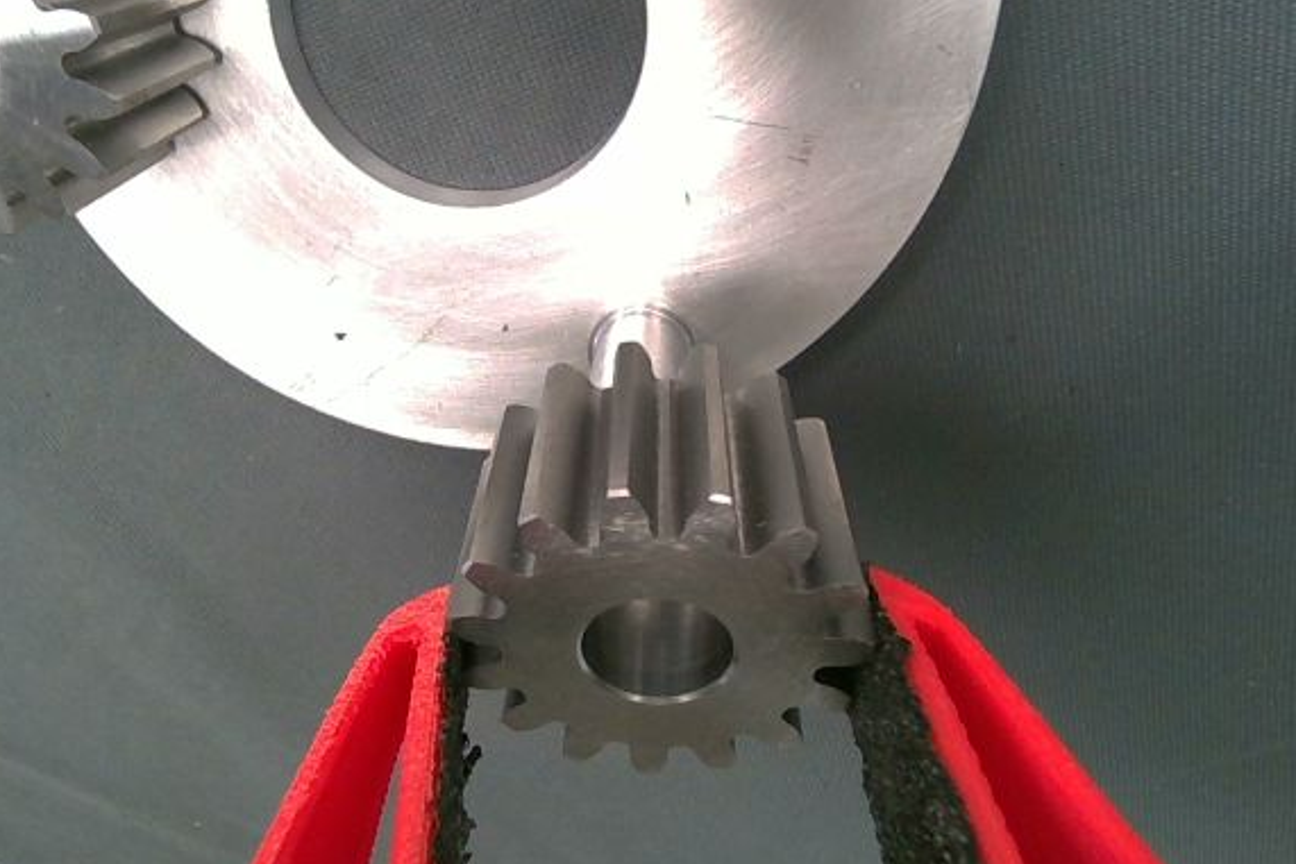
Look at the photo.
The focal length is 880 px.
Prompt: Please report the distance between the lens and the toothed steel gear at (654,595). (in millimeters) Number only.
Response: 81

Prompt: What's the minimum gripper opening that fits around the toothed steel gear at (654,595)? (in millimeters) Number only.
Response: 45

